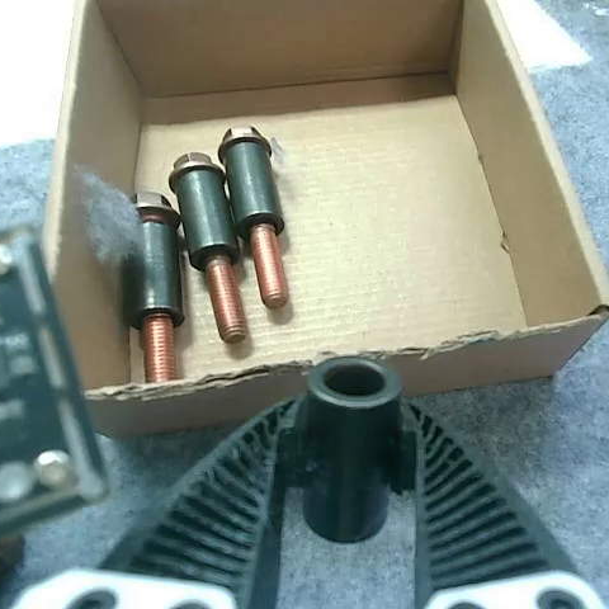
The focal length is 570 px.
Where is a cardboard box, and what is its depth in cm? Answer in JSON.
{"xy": [440, 256], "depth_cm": 22.0}
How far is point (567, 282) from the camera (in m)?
0.178
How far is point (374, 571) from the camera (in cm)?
16.9
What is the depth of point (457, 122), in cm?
25.2
